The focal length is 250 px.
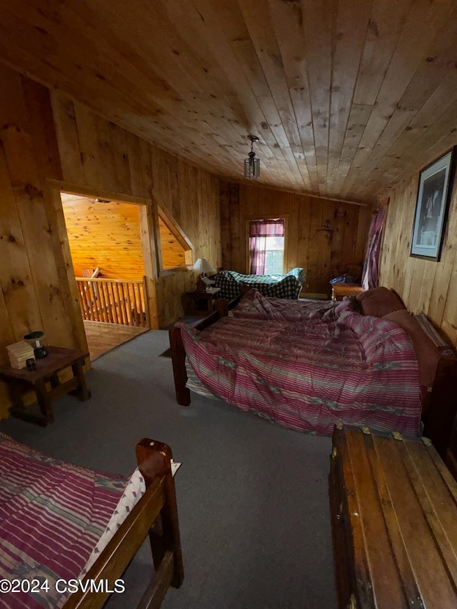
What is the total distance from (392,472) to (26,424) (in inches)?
97.0

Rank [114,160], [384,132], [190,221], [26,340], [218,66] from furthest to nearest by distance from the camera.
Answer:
[190,221], [114,160], [26,340], [384,132], [218,66]

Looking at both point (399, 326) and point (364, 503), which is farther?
point (399, 326)

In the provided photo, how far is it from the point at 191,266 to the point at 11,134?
293 centimetres

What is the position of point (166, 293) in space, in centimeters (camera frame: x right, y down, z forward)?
(-98, -19, 406)

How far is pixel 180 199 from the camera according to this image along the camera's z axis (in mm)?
4216

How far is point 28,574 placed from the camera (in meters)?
0.81

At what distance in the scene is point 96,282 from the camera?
432 cm

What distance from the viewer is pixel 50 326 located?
94.8 inches

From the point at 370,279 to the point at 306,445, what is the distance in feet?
10.2

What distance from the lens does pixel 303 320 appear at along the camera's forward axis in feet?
8.80

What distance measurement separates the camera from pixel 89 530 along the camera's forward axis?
3.09 ft

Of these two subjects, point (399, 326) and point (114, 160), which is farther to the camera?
point (114, 160)

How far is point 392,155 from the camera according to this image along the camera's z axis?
2089 mm

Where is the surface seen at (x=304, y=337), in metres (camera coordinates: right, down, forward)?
(0.67, 0.29, 2.25)

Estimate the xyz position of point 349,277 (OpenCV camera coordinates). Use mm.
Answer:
(2372, -529, 4943)

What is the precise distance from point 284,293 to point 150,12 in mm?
3784

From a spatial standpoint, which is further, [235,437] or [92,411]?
[92,411]

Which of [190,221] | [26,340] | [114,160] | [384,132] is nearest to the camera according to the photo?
[384,132]

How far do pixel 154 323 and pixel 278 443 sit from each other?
8.88 feet

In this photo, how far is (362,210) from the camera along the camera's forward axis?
5111 mm

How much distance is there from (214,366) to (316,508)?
101 cm

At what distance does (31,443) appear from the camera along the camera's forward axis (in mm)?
1821
